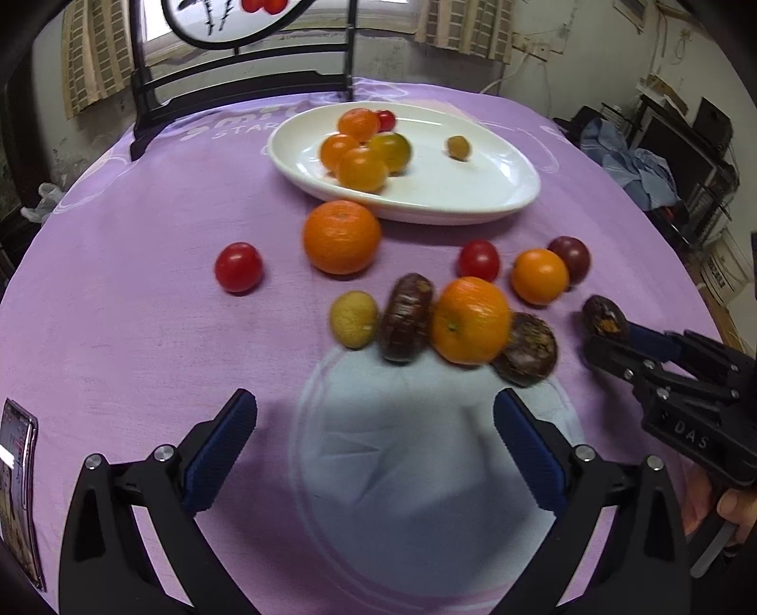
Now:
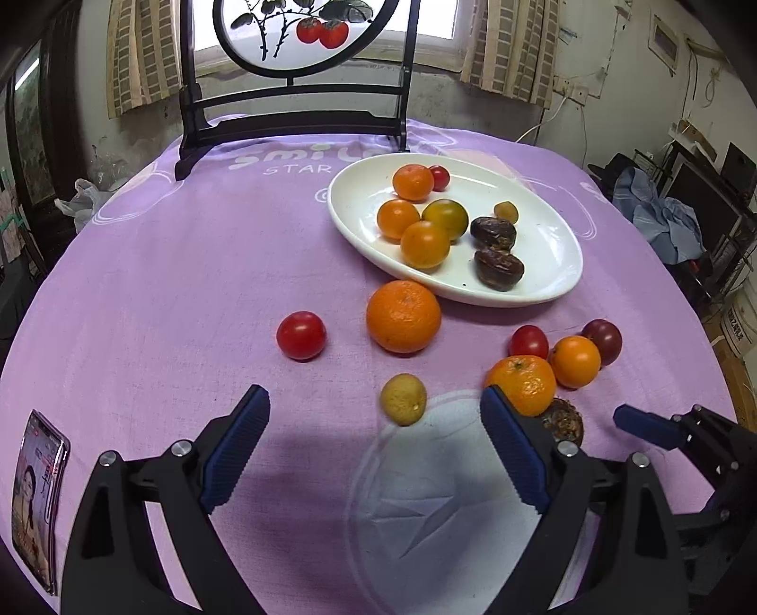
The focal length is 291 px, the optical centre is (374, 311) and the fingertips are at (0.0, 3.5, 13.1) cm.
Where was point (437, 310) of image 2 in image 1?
[375, 224]
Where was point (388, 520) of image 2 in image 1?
[338, 457]
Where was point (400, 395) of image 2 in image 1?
[349, 315]
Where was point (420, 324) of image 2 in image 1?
[355, 237]
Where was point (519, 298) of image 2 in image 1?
[466, 211]
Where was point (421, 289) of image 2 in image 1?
[357, 206]
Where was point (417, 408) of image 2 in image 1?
[368, 328]
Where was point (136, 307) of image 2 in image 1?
[96, 274]
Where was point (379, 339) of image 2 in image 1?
[317, 262]
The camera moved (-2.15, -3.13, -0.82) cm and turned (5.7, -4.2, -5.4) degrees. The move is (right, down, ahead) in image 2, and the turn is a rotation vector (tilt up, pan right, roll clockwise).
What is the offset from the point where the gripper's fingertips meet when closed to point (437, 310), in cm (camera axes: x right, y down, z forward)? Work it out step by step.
Same point in image 1: (375, 224)
Lens distortion: small
Without the rotation = (375, 224) rotated by (-5.7, 4.2, 5.4) degrees = (403, 256)
Parallax in y = 256 − 310 = -54 px
Pixels from centre = 256 − 311 = -55 px
Depth = (focal length × move down − pixels from centre × move ahead) ÷ parallax = (291 × (-3.13) − (-55) × (-0.82)) ÷ (-54) = (-910.83 − 45.1) ÷ (-54) = -955.93 ÷ (-54) = 17.7 cm
Right of the camera = (x − centre x) × depth ÷ focal length = (437 − 374) × 17.7 ÷ 291 = 3.8 cm
Down from the camera = (y − centre y) × depth ÷ focal length = (310 − 311) × 17.7 ÷ 291 = -0.1 cm
From the fingertips = (right, down, depth) − fingertips = (3.8, -0.1, 17.7) − (0.0, 3.5, 13.1) = (3.8, -3.6, 4.6) cm
Between the fingers? no
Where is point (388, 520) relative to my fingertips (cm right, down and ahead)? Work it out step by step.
Same point in image 1: (338, 457)
Lens distortion: too large to triangulate
Depth ≈ 12.1 cm
Right of the camera ≈ 0.8 cm
Down from the camera ≈ 10.7 cm
From the fingertips = (right, down, depth) − fingertips = (0.8, 10.7, 12.1) − (0.0, 3.5, 13.1) = (0.8, 7.2, -1.0) cm
Between the fingers? no
